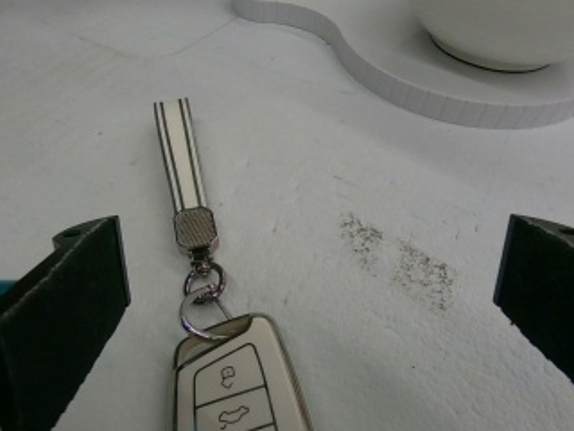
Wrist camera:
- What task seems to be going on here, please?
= Possibly reaching to pick up the car key.
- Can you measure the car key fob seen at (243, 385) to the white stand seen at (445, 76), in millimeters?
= 198
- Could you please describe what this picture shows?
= A car key fob with a striped strap lies on a scuffed white surface between two dark gripper jaws, with the base of a rounded white object on a wavy-edged white stand behind it.
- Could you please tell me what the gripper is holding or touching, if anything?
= Nothing; the jaws are open.
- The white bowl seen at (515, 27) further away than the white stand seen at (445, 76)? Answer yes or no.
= No
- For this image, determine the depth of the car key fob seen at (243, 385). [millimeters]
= 110
